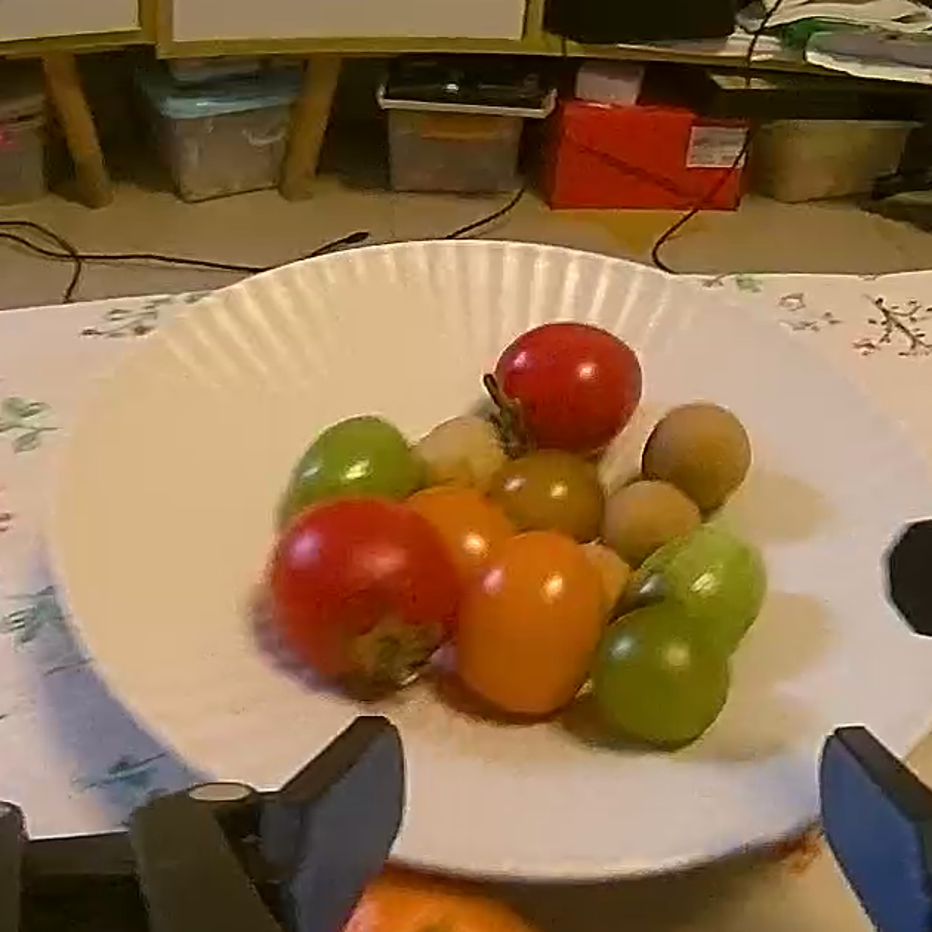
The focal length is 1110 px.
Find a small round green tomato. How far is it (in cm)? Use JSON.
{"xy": [657, 666], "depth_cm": 21.3}
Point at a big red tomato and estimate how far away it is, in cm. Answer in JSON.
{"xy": [361, 579], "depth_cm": 21.0}
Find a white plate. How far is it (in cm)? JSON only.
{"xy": [172, 472], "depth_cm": 24.4}
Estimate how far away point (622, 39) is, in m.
1.088
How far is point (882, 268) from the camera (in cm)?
119.9
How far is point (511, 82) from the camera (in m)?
1.130
